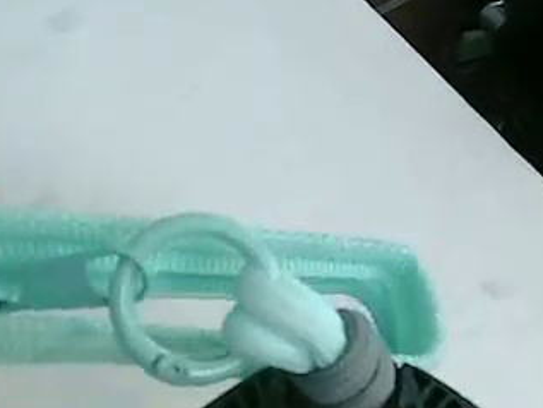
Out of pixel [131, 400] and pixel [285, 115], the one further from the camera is pixel [285, 115].
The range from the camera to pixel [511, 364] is 392 mm.
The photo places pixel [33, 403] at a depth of 320 mm.
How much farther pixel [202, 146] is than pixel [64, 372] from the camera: 97 mm.
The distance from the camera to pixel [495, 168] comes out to 482 mm.
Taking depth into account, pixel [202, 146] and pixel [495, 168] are 187 mm apart.
